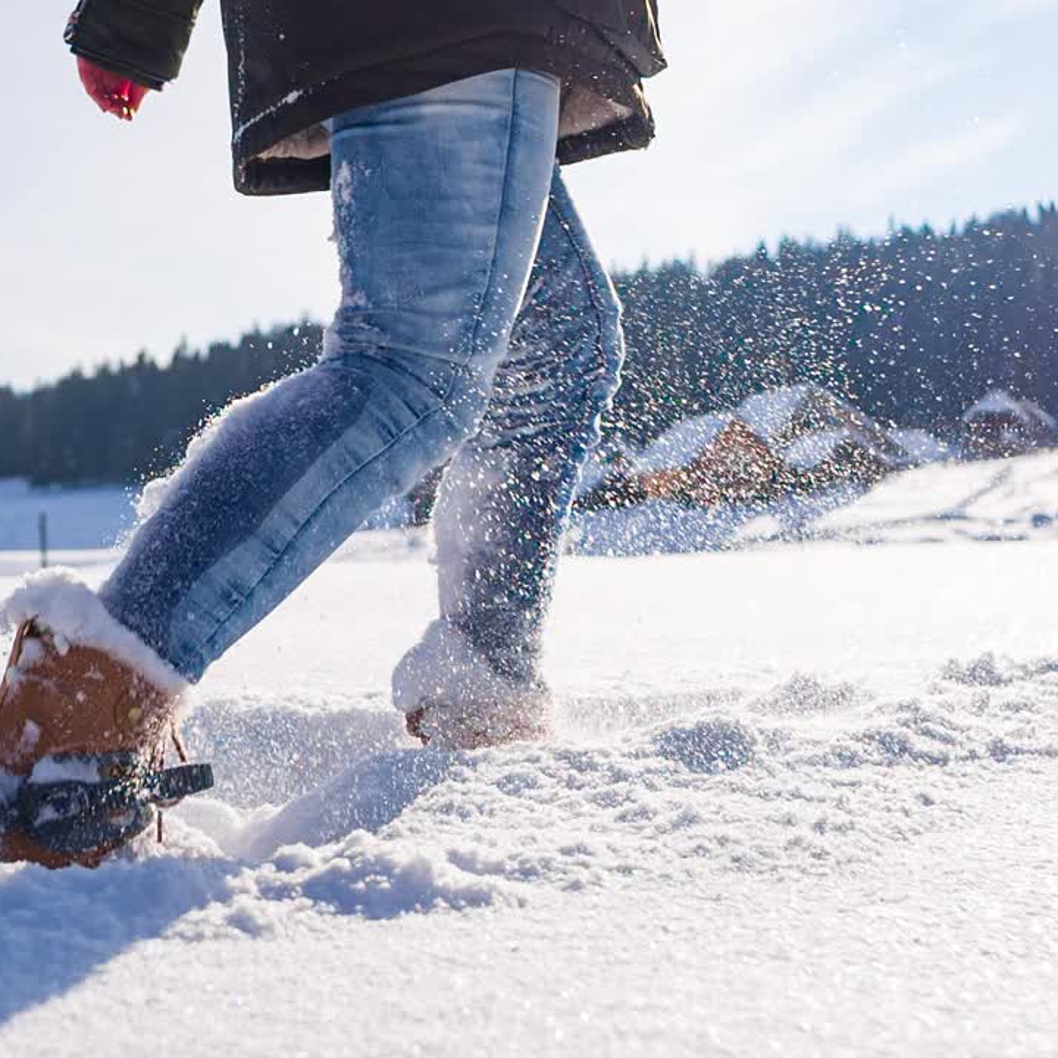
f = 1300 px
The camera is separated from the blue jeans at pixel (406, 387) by 46 inches.
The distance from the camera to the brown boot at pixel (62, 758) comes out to 41 inches.
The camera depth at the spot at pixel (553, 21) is 48 inches.
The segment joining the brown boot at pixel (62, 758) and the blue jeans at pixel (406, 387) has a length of 17 inches.
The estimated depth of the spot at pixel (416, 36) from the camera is 46 inches.
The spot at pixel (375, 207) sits 47 inches from the camera.
